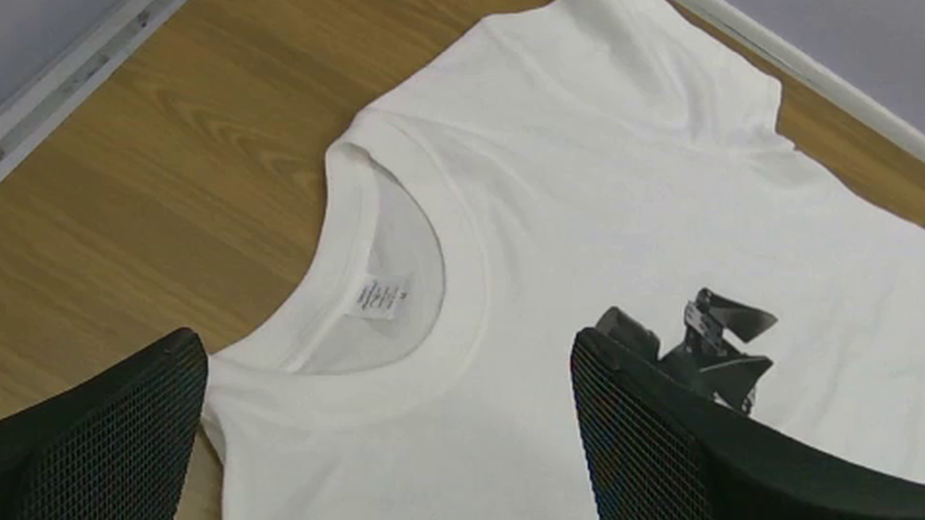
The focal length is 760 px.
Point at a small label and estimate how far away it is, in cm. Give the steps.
Location: (382, 297)
Endpoints: (357, 297), (405, 297)
Size in the image = 405 − 357 = 48 px
Actual size ≈ 2.6 cm
Distance from the camera = focal length × actual size / size in the image = 760 × 2.6 / 48 = 41.2 cm
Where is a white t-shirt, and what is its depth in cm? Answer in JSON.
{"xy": [588, 158], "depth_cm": 48.2}
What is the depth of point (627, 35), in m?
0.53
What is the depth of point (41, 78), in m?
0.42
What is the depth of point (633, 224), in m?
0.47
